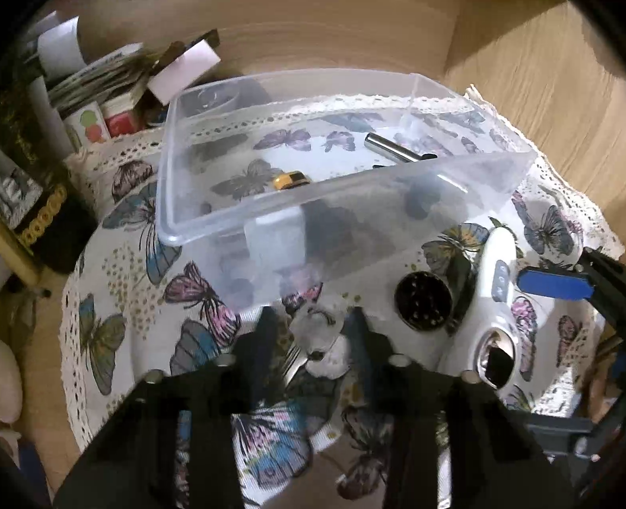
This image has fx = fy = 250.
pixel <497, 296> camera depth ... 11.5 cm
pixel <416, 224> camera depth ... 12.7 cm
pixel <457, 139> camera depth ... 20.2 cm
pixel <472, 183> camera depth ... 11.6 cm
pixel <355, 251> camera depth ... 12.0 cm
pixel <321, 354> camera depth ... 11.3 cm
